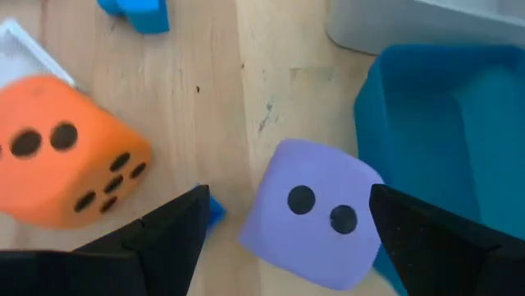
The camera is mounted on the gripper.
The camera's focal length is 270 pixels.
Question: how far r the fingers from the rounded purple foam die at (308, 230)
(in cm) No need to be exact.
Answer: 5 cm

